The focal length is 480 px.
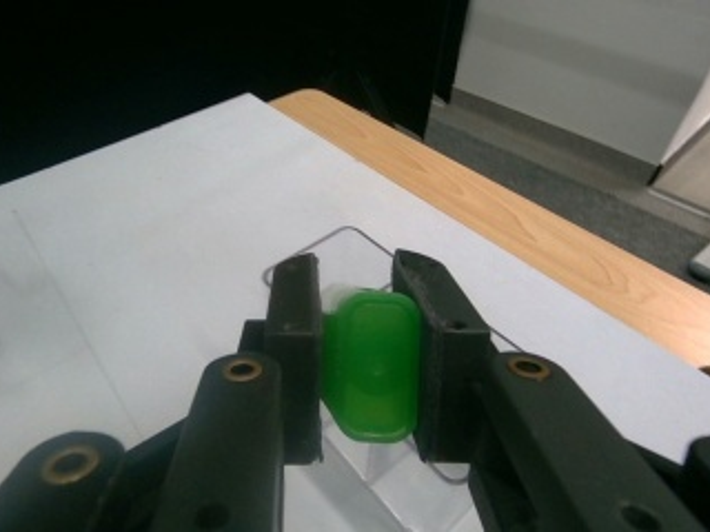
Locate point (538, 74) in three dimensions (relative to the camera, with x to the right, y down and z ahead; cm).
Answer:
(59.7, -63.1, 163.5)

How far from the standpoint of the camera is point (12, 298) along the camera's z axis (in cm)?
34.8

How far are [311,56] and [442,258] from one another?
943 millimetres

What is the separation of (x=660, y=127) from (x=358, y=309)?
5.620 ft

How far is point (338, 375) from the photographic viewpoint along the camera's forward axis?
0.09 m

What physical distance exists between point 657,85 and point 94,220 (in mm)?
1567

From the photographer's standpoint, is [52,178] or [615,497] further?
[52,178]

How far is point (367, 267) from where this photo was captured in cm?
38.7

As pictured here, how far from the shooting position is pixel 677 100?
1.43 metres

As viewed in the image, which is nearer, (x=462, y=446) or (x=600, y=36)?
(x=462, y=446)

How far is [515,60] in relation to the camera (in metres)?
1.66

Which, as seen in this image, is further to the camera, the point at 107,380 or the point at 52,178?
the point at 52,178

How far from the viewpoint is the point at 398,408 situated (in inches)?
3.44

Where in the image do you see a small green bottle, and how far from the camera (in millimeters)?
[373, 366], 87 millimeters

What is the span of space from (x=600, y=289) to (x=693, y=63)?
1.32m

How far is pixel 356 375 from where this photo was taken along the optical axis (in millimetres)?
87

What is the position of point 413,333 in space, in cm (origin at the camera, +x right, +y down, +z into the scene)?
(1.0, 1.2, 8.8)

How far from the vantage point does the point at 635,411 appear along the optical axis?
0.31 m
